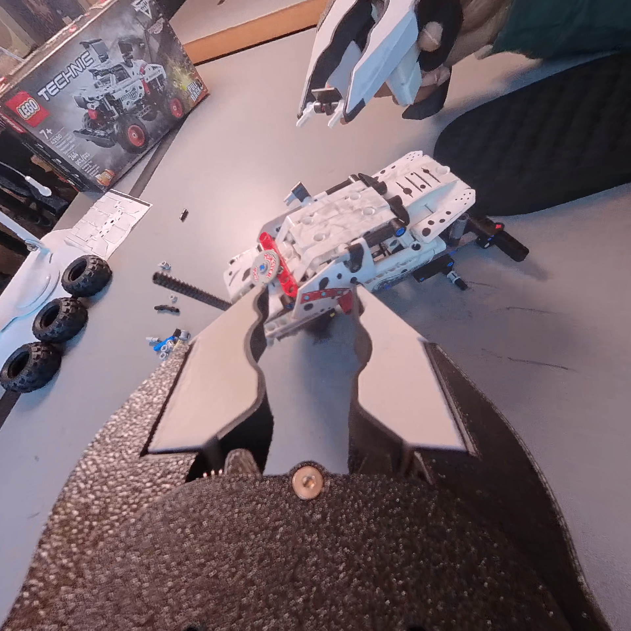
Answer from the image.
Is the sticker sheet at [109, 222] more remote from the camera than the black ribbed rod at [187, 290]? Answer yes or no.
Yes.
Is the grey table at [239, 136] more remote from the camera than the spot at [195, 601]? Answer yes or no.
Yes.
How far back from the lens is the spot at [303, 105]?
Approx. 20.3 cm.
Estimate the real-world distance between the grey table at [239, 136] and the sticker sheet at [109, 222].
Approx. 23.2 cm.
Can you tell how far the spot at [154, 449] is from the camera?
Approx. 6.1 cm.
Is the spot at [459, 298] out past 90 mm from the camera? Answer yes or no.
Yes.
